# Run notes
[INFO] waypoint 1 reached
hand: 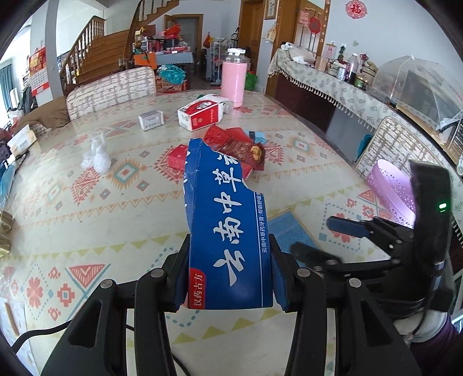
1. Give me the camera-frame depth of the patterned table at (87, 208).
8.6 inches
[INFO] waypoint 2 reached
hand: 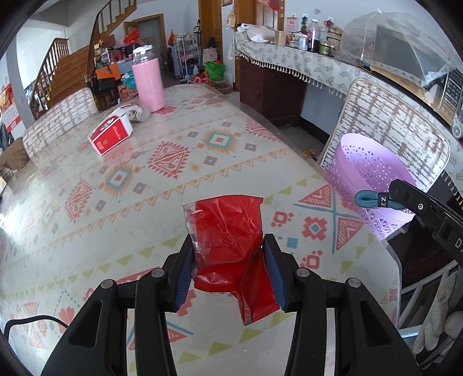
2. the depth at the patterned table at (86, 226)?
7.6 inches
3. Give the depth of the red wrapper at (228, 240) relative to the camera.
4.2 inches
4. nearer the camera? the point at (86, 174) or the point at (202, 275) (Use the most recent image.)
the point at (202, 275)
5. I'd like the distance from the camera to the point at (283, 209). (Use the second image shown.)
8.2 inches
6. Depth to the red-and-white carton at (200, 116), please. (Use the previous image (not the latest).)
14.4 inches
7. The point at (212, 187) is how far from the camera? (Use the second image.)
9.2 inches
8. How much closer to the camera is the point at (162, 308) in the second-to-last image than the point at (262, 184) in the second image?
6.9 inches
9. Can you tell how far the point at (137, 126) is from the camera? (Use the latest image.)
14.3 inches
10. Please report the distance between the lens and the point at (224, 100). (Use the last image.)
16.9 inches
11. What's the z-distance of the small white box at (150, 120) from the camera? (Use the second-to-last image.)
14.7 inches
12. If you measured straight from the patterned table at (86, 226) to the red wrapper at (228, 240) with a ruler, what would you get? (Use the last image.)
9.0 inches
